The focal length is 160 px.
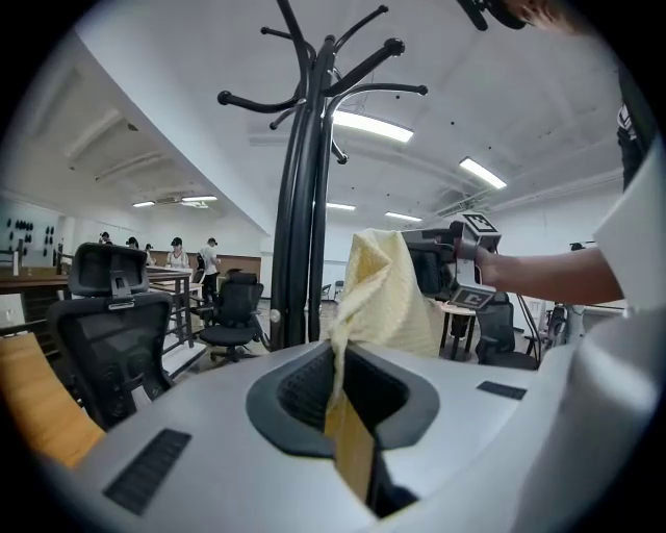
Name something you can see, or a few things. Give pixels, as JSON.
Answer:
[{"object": "yellow fabric", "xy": [359, 312]}]

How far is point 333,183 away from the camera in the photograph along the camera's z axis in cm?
382.6

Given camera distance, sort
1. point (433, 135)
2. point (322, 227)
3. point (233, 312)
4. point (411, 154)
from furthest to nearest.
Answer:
point (411, 154) → point (433, 135) → point (233, 312) → point (322, 227)

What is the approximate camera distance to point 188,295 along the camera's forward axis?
141.2 centimetres

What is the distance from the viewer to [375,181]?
3.606m

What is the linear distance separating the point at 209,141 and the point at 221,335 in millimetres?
2201

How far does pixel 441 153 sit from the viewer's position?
2.364 meters

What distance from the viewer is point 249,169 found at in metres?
2.559

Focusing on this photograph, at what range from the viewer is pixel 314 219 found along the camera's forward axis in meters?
0.151

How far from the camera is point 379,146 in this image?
2.433m

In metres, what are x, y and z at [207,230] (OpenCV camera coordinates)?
(-4.305, -1.215, 4.411)

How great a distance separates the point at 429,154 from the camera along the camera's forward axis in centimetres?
248.4

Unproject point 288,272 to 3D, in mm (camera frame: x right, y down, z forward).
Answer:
(-41, 5, 137)

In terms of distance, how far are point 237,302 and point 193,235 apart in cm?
478.0

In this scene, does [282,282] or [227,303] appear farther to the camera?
[227,303]

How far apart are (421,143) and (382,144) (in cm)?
75.8

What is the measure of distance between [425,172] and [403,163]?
1.844 feet

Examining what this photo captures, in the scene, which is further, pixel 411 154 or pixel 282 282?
pixel 411 154
